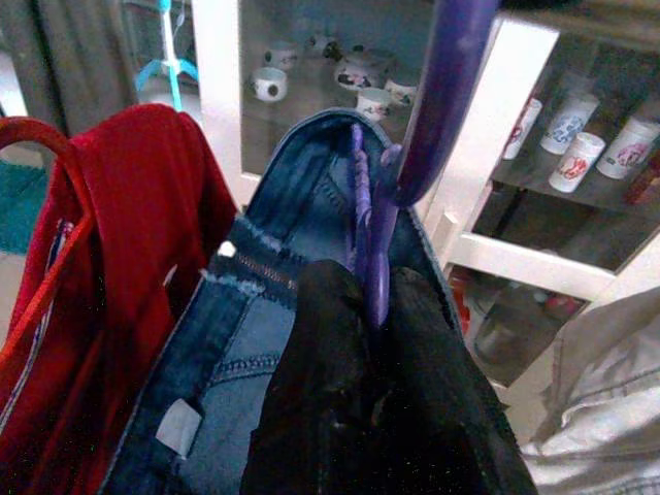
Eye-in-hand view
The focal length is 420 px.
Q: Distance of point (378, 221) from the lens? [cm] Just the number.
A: 7.4
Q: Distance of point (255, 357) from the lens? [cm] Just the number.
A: 22.1
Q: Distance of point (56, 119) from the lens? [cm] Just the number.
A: 103.9
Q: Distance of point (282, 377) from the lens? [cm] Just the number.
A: 6.5
